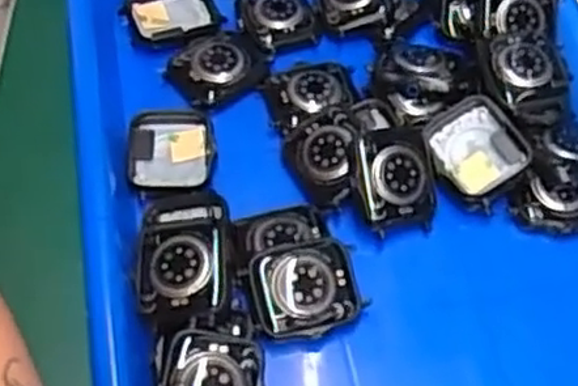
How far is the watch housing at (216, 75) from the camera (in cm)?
41.9
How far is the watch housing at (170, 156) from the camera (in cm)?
38.6
